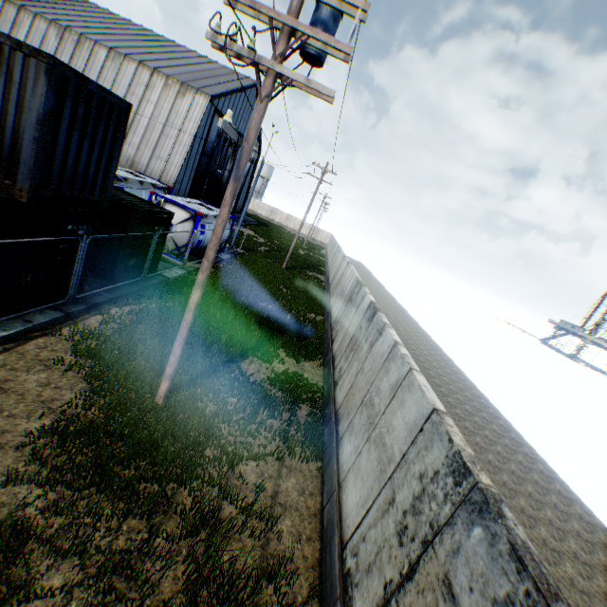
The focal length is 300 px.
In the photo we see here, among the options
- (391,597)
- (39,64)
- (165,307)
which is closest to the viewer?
(391,597)

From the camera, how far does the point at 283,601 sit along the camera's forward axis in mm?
4738

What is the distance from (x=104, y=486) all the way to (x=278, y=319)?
1027 centimetres

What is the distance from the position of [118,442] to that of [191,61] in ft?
139

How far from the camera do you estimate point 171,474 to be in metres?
5.68

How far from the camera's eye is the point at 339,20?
5.29 m

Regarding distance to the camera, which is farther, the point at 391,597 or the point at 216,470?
the point at 216,470

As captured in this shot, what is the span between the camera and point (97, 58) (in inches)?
1111

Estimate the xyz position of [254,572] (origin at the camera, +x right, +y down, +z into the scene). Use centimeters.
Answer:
(-80, 438, 494)

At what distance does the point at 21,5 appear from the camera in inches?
1107

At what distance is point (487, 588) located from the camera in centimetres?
249

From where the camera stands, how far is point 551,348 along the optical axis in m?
79.6

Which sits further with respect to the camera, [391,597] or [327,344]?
[327,344]

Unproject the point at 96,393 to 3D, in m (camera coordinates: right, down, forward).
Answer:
(-4.46, 1.93, 6.53)

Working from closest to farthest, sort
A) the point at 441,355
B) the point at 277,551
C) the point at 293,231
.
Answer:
1. the point at 277,551
2. the point at 441,355
3. the point at 293,231

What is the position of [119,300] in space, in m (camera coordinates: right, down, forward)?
(-6.67, -0.12, 10.97)

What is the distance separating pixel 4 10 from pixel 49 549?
45.3m

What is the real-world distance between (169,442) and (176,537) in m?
1.73

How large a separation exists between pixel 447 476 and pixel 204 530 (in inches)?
166

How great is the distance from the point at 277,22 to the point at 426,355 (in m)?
21.1

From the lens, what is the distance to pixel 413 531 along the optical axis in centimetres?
359

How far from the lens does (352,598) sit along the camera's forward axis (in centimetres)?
415

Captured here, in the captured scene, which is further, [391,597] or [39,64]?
[39,64]
